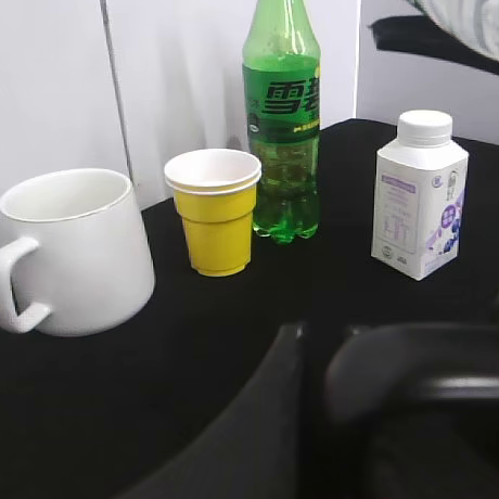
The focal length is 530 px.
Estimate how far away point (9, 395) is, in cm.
31.0
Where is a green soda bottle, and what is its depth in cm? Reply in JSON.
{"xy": [282, 48], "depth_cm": 38.5}
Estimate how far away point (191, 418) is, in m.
0.295
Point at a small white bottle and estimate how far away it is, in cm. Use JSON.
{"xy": [422, 167], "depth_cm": 37.8}
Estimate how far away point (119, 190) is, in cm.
37.7
